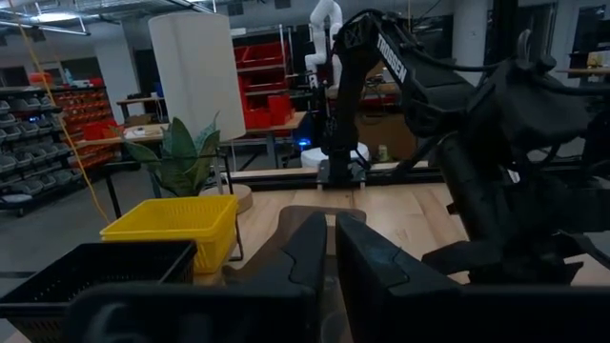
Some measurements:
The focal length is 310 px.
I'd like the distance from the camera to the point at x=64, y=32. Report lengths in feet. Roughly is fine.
The point at x=64, y=32 has a depth from the camera of 15 feet.
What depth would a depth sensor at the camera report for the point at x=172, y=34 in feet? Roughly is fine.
From where the picture was taken, the point at x=172, y=34 is about 2 feet away.
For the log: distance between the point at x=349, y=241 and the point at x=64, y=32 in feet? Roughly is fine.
A string stretched from the point at x=349, y=241 to the point at x=64, y=32 would measure 20 feet.
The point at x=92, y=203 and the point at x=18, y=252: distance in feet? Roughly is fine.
A string stretched from the point at x=92, y=203 to the point at x=18, y=252 would measure 3 feet.
